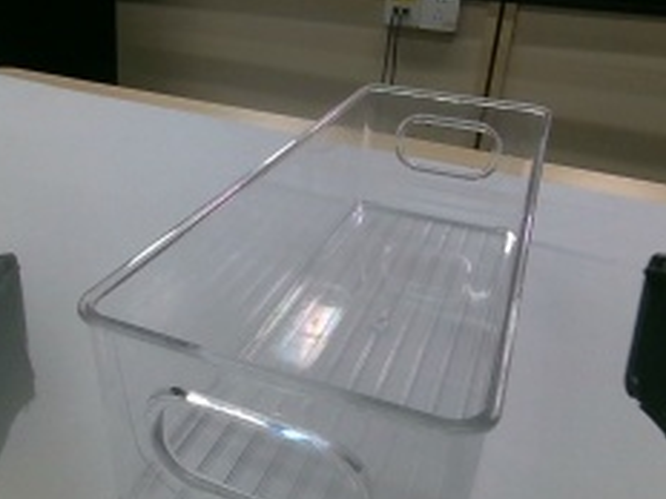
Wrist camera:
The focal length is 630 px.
<question>Now find how far the point at (472, 193) is from the point at (587, 32).
(a) 570 mm
(b) 1216 mm</question>
<answer>b</answer>
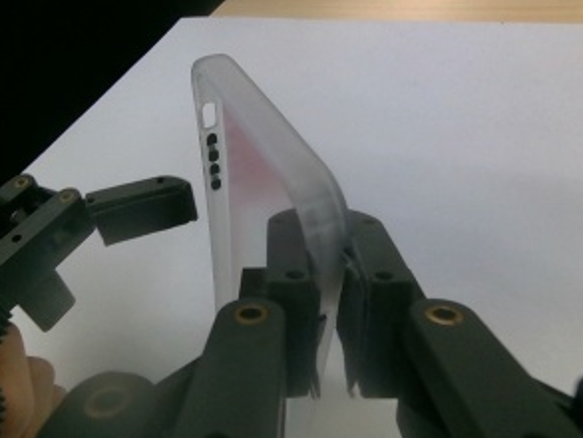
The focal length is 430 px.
<question>Now find how far the point at (540, 158) is from the point at (307, 437).
(a) 95 mm
(b) 205 mm</question>
<answer>b</answer>
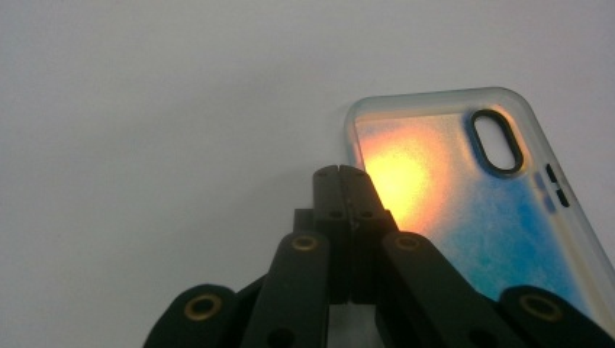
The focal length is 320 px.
<question>Now find how far the point at (102, 224) is from the point at (222, 174).
(a) 45 mm
(b) 99 mm
(c) 67 mm
(d) 148 mm</question>
<answer>a</answer>
